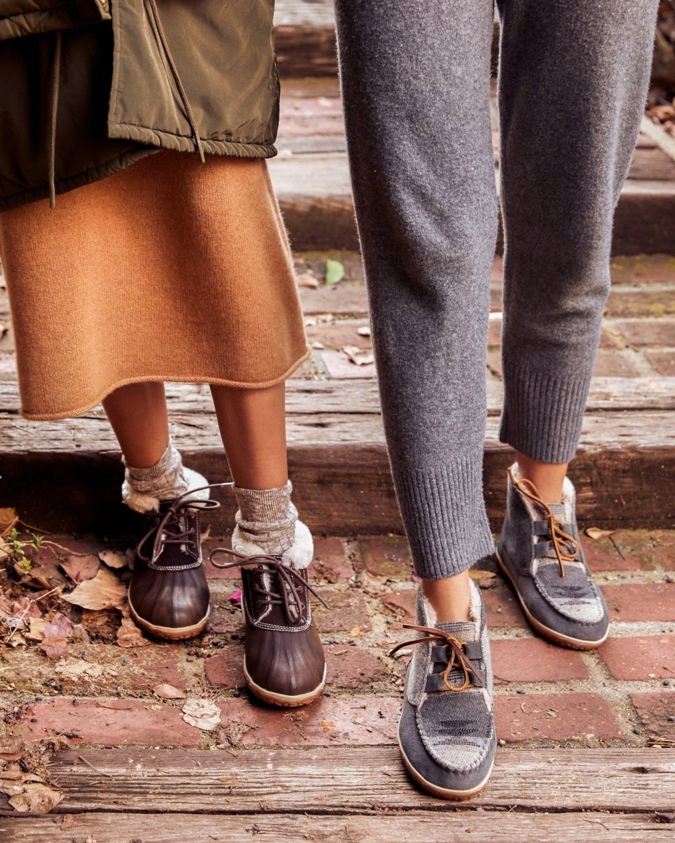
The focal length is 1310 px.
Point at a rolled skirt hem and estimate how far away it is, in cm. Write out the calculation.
Pixel: (161, 380)
Edges: (19, 413), (307, 358)
Size in pixels = √((307 − 19)² + (413 − 358)²) = 293 px
Physical size ≈ 32.7 cm
Distance from the camera = focal length × physical size ÷ size in pixels = 1310 × 32.7 ÷ 293 = 146.2 cm
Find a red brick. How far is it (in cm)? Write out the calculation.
Pixel: (110, 722)
Edges: (24, 717), (198, 729)
Size in pixels = √((198 − 24)² + (729 − 717)²) = 174 px
Physical size ≈ 19.6 cm
Distance from the camera = focal length × physical size ÷ size in pixels = 1310 × 19.6 ÷ 174 = 147.6 cm
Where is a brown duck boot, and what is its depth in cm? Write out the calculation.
Pixel: (276, 603)
Edges: (263, 491), (292, 705)
Size in pixels = √((292 − 263)² + (705 − 491)²) = 216 px
Physical size ≈ 25.5 cm
Distance from the camera = focal length × physical size ÷ size in pixels = 1310 × 25.5 ÷ 216 = 154.7 cm
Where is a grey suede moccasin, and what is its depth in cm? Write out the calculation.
Pixel: (449, 704)
Edges: (447, 798), (471, 584)
Size in pixels = √((471 − 447)² + (798 − 584)²) = 215 px
Physical size ≈ 23.9 cm
Distance from the camera = focal length × physical size ÷ size in pixels = 1310 × 23.9 ÷ 215 = 145.6 cm
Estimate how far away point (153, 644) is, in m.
1.611
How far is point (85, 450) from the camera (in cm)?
175.0
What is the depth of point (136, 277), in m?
1.436
